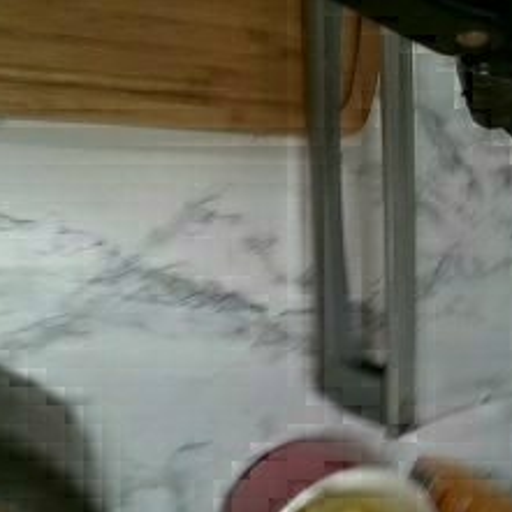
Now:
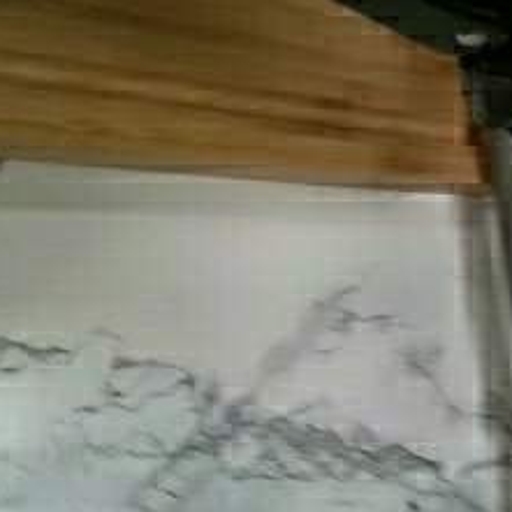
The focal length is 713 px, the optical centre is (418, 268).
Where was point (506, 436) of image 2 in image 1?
[316, 296]
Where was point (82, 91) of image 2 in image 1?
[37, 81]
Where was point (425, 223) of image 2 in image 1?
[271, 158]
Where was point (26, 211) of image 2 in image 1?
[11, 144]
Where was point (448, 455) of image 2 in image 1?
[271, 303]
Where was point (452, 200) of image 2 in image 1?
[294, 143]
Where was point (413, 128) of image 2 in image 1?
[255, 99]
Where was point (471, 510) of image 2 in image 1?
[282, 337]
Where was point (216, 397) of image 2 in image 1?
[116, 254]
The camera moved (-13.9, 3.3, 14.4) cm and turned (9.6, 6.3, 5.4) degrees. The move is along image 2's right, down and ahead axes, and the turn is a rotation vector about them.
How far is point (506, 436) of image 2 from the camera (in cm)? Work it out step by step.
Match in image 1: (316, 296)
Lens distortion: small
Corrected for the turn = (316, 296) rotated by (-9.6, -6.3, -5.4) degrees = (240, 433)
Disparity in x = 240 - 506 = -266 px
Pixels from centre = 240 - 418 = -178 px
Depth = (focal length * move right - pixels from centre * move ahead) / disparity = (713 * (-13.9) - (-178) * 14.4) / (-266) = (-9910.7 - (-2563.2)) / (-266) = -7347.5 / (-266) = 27.6 cm
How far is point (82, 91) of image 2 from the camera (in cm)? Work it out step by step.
Match in image 1: (37, 81)
Lens distortion: small
Corrected for the turn = (37, 81) rotated by (-9.6, -6.3, -5.4) degrees = (-70, 238)
Disparity in x = -70 - 82 = -152 px
Pixels from centre = -70 - 418 = -488 px
Depth = (focal length * move right - pixels from centre * move ahead) / disparity = (713 * (-13.9) - (-488) * 14.4) / (-152) = (-9910.7 - (-7027.2)) / (-152) = -2883.5 / (-152) = 19.0 cm
